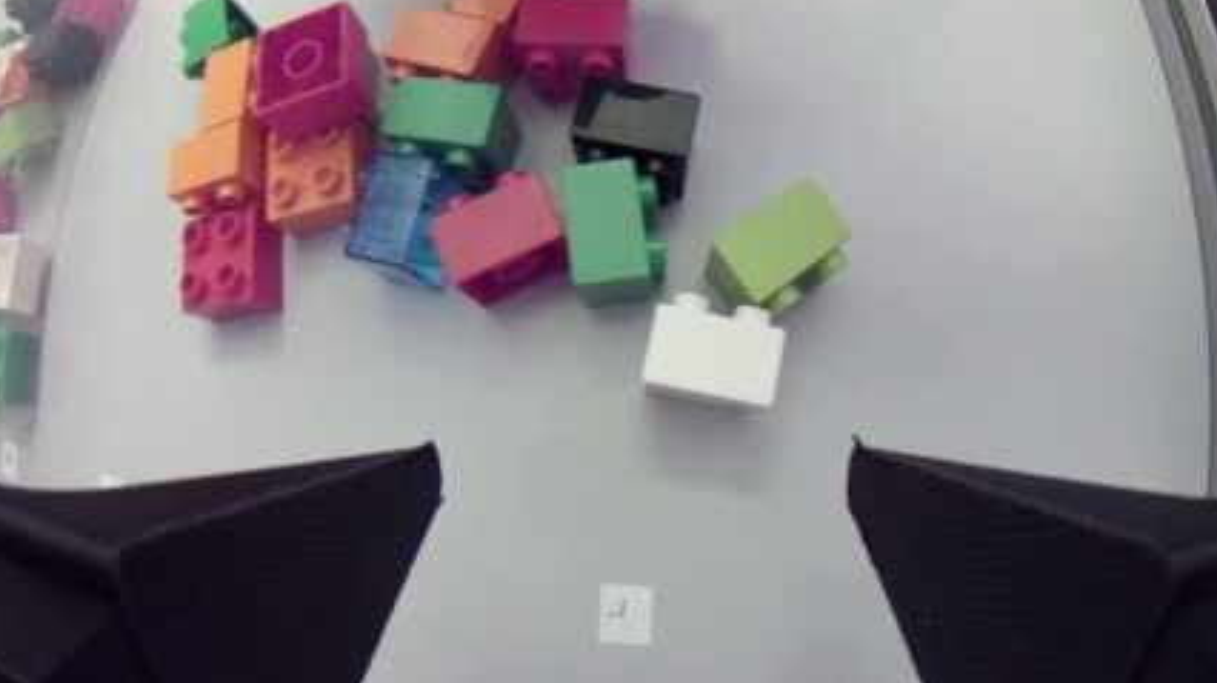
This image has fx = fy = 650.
(1) What size is the white brick at x=712, y=355 along its longest edge, in mm?
Solution: About 32 mm, I think.
(2) Before I do anything, I need to know how wide the white brick at x=712, y=355 is. (in mm)
Solution: Maybe 20 mm.
(3) what is distance between the lime green brick at x=775, y=250 and the small white sticker at x=624, y=612
(in mm)
Solution: About 110 mm, straight-line.
